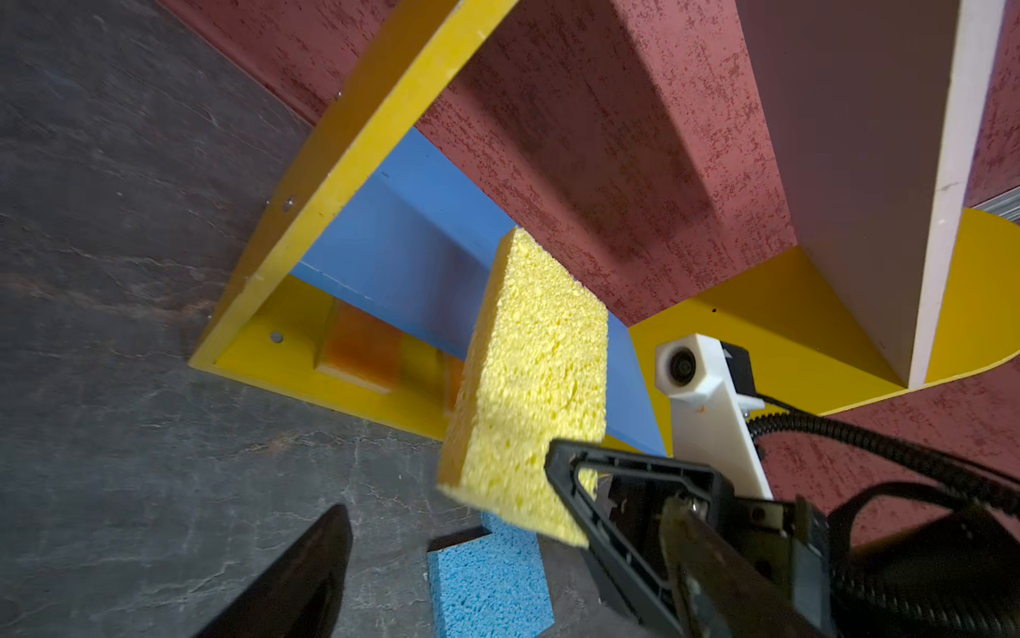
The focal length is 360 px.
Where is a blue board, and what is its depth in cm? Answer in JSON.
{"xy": [401, 255], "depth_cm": 24.6}
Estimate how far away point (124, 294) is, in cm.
23.8
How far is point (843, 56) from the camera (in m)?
0.197
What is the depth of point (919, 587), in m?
0.149
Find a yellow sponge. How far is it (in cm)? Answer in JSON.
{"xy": [533, 386], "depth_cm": 15.3}
